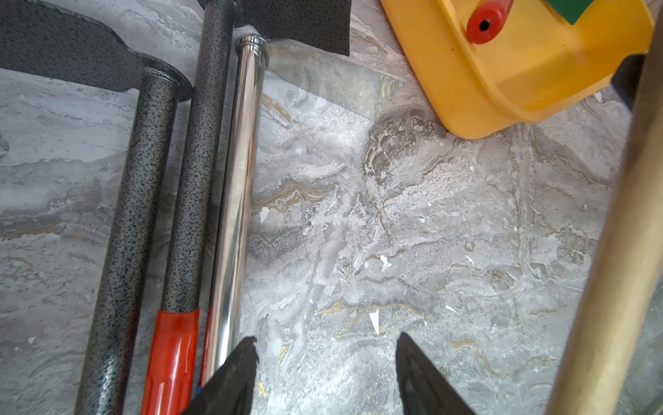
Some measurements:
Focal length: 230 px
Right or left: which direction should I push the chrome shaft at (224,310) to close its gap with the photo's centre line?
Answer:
Right.
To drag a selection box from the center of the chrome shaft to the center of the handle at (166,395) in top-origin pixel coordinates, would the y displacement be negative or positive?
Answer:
Positive.
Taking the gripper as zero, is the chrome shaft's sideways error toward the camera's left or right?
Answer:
Left.
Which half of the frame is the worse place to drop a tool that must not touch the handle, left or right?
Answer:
Left.
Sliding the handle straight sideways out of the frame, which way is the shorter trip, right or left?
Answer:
Left.
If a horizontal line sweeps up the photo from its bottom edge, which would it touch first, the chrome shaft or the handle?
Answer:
The handle.
